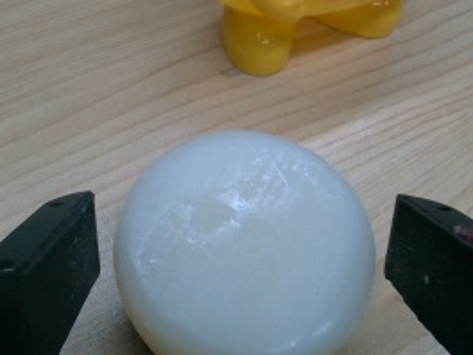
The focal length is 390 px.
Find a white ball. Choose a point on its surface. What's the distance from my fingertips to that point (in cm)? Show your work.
Where the fingertips would meet: pixel (237, 219), depth ≈ 11.4 cm
White ball: pixel (244, 259), depth ≈ 8.9 cm
Ahead = object depth - fingertip depth = 8.9 - 11.4 = -2.5 cm
Right of the fingertips ≈ 0.0 cm
Down from the fingertips ≈ 0.7 cm
Total distance = √(ahead² + right² + down²) = √((-2.5)² + 0.0² + 0.7²) = 2.6 cm
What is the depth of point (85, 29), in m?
0.180
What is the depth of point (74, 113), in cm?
15.5
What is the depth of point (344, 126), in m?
0.156
